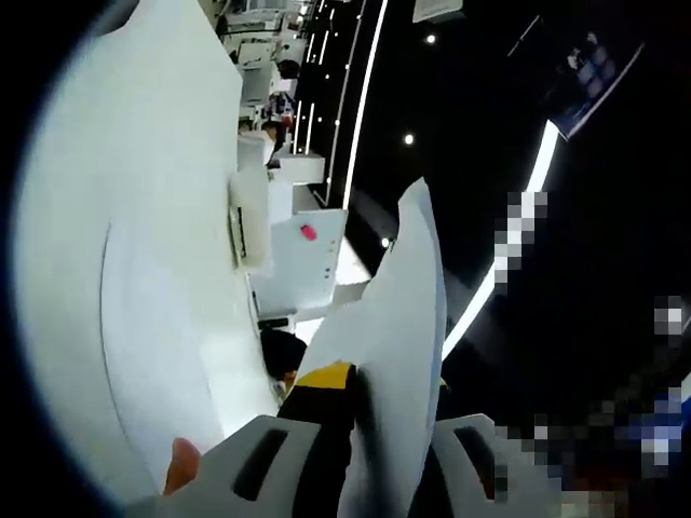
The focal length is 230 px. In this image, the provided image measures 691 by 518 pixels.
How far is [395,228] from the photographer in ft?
11.533
